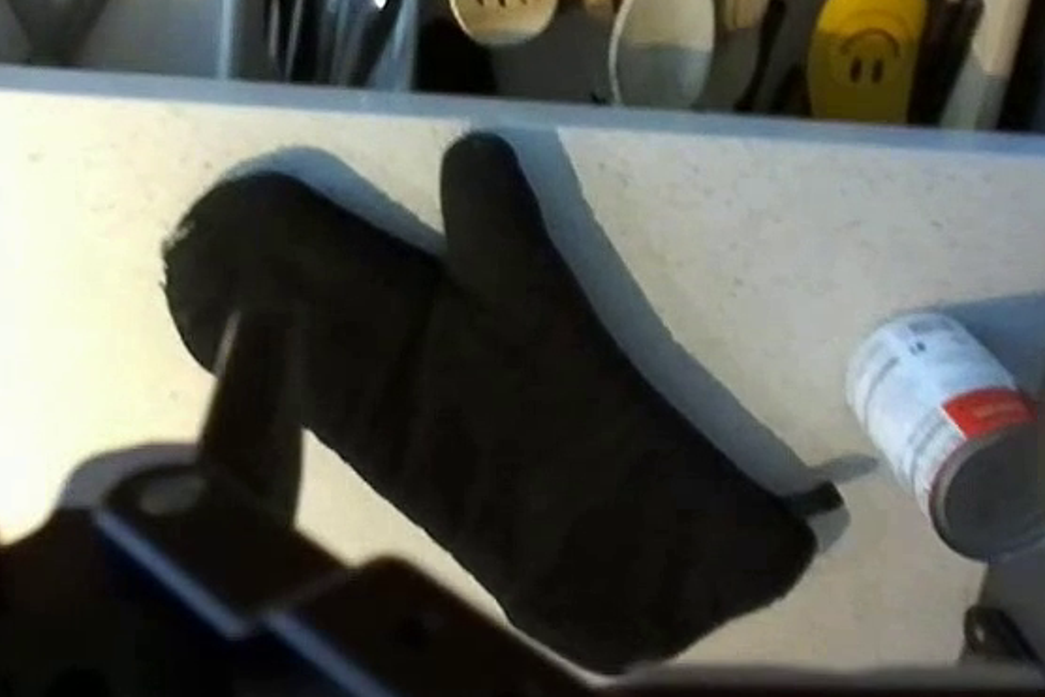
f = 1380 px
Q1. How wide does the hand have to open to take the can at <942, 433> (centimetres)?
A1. Looks like 7.0 centimetres.

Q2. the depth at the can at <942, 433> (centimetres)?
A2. Roughly 61.9 centimetres from the viewpoint.

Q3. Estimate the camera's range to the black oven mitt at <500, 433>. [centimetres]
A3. 66.4 centimetres or so.

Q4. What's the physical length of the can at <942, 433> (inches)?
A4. 5.0 inches or so.

